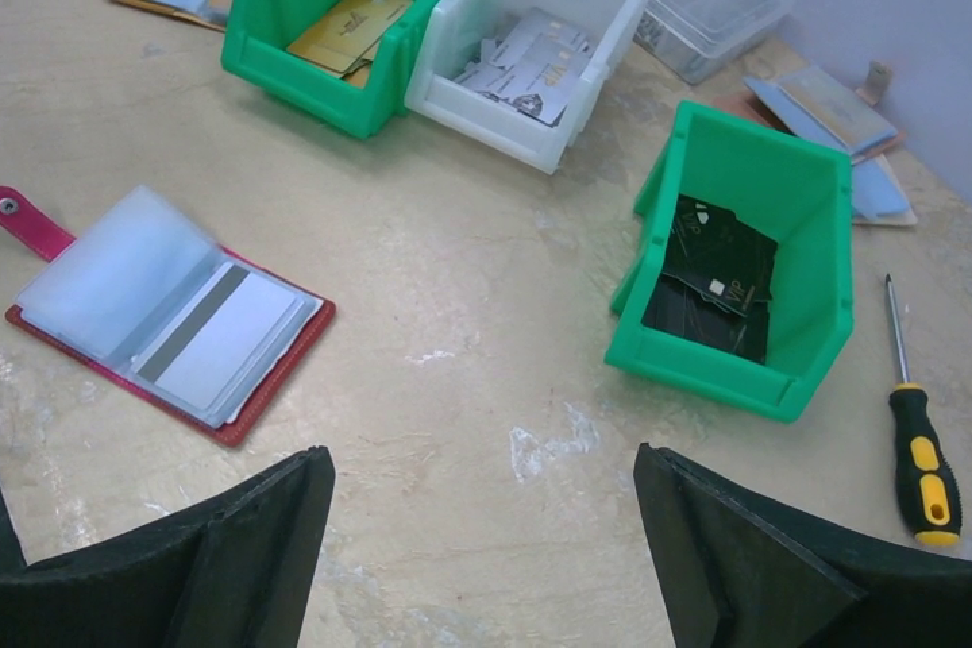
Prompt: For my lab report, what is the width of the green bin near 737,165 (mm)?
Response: Around 125 millimetres across.

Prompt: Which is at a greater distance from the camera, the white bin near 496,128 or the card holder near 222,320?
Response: The white bin is the farther one.

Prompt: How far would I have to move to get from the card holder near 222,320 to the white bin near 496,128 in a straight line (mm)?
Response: My estimate is 222 millimetres.

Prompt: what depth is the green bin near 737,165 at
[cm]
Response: About 40.7 centimetres.

